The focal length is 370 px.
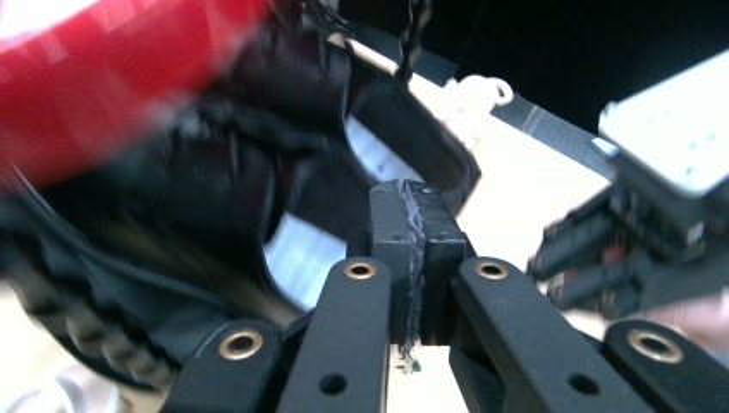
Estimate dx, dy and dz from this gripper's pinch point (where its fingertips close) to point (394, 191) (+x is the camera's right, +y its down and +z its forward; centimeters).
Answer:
(0.0, -1.2, 0.1)

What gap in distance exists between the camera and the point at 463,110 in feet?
1.544

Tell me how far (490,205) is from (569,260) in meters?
0.257

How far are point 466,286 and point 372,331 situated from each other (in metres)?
0.022

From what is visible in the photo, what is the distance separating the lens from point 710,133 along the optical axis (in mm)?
152

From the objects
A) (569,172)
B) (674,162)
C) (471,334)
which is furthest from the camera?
(569,172)

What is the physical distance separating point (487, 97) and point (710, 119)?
0.329 m

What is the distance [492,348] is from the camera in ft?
0.198

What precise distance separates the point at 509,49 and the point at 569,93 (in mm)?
240

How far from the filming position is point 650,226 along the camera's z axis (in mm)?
189

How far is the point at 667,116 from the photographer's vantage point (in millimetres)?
164

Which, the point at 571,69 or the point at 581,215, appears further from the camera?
the point at 571,69

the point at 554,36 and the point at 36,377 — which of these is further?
the point at 554,36

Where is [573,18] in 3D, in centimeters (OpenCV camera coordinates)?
(57.6, -52.1, 102.2)

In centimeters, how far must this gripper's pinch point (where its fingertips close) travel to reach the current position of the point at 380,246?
3.4

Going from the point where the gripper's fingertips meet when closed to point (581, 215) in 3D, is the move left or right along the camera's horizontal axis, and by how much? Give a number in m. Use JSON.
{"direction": "right", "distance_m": 0.118}

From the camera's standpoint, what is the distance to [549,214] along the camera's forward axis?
18.60 inches

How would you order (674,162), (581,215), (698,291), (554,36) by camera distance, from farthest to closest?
1. (554,36)
2. (581,215)
3. (698,291)
4. (674,162)

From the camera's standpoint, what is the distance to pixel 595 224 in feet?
0.686

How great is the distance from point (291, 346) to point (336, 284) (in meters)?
0.013

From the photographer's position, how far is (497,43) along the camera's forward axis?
1149 millimetres

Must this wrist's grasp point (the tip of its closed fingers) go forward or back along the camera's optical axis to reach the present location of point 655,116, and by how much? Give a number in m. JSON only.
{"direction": "forward", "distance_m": 0.053}

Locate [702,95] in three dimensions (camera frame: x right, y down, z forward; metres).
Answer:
(0.145, -0.048, 0.159)

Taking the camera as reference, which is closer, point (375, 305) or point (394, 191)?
point (375, 305)

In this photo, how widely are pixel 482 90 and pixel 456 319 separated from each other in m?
0.442

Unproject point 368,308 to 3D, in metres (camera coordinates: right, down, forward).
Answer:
(0.001, 0.017, 0.063)

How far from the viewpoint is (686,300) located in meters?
0.181
